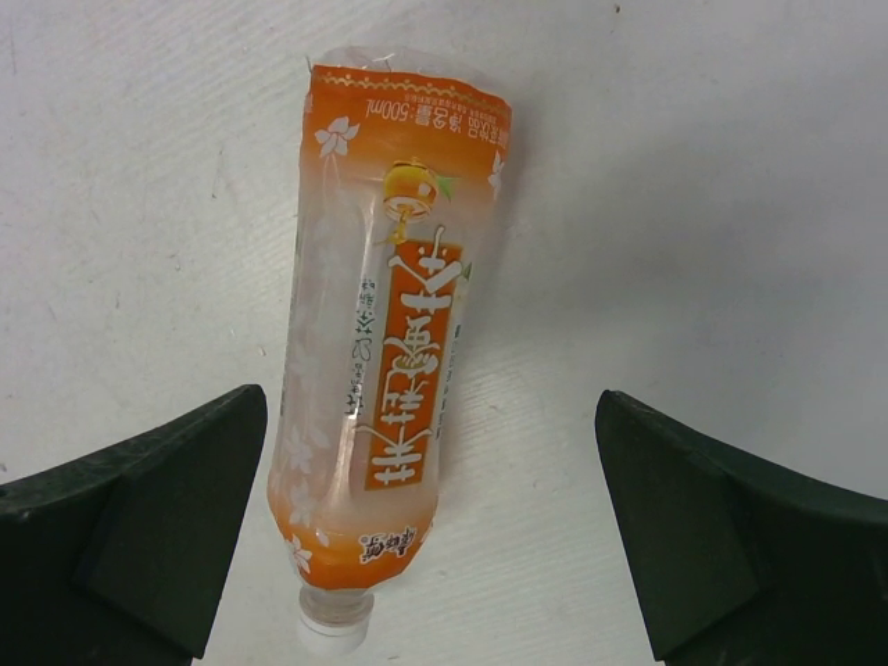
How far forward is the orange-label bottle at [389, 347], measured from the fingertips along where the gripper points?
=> 0.020 m.
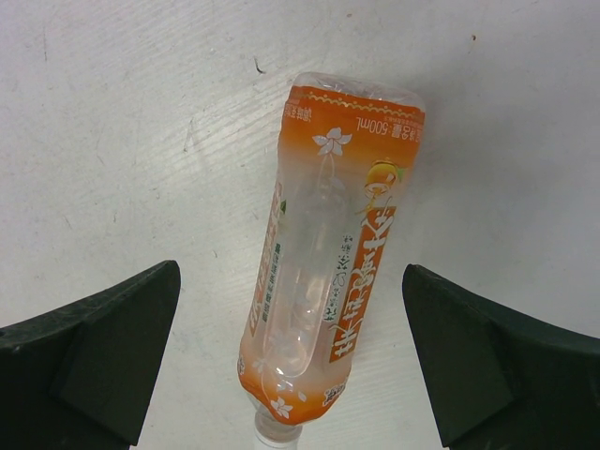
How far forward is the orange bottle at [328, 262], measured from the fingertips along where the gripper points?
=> 0.009 m.
